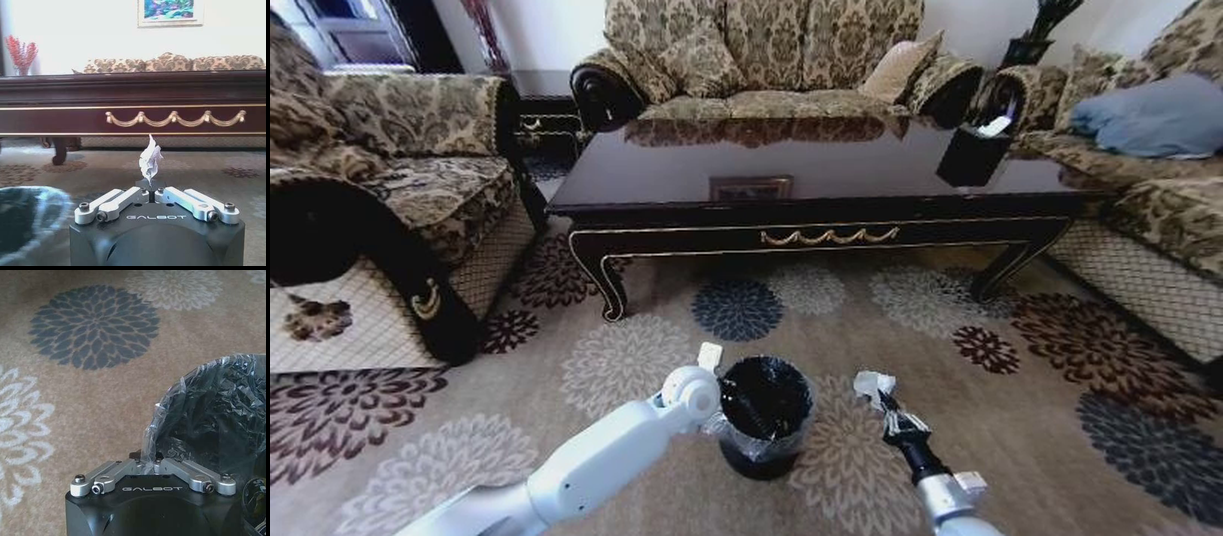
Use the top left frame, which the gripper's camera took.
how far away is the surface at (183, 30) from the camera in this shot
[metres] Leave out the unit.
2.61
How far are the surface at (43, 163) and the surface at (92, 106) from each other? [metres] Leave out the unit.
1.02
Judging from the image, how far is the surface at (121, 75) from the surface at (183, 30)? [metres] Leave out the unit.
2.30
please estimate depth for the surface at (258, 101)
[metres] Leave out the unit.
0.68
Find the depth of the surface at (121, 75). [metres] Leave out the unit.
0.68
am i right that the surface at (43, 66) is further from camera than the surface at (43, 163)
Yes
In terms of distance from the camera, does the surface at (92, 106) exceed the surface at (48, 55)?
No
